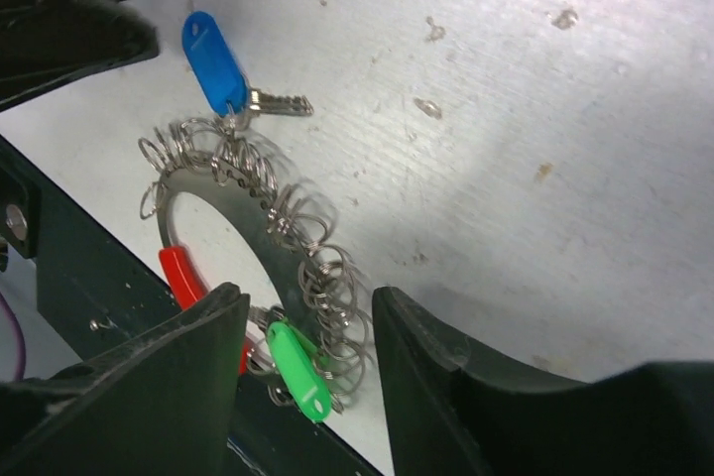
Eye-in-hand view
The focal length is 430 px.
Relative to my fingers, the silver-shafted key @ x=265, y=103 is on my left.
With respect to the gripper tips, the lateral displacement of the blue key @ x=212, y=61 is 41mm left.
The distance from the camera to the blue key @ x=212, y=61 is 185mm.
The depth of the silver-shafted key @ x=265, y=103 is 183mm.
